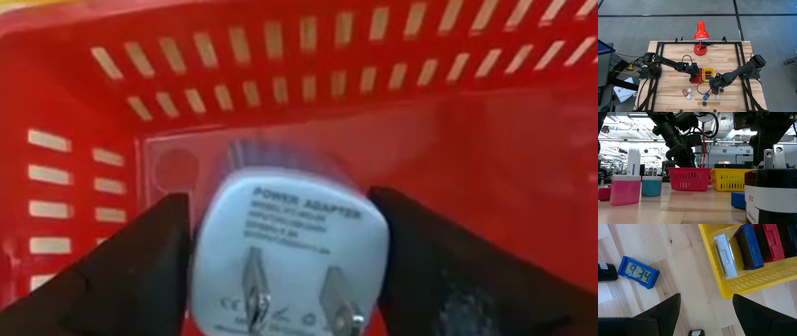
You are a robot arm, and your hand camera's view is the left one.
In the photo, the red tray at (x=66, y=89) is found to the left of the gripper.
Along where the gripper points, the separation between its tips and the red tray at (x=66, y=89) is 2.0 centimeters.
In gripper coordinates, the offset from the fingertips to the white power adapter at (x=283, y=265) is 0.1 centimeters left, 0.1 centimeters down and 1.6 centimeters back.
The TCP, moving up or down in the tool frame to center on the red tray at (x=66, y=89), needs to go 1.8 centimeters up.
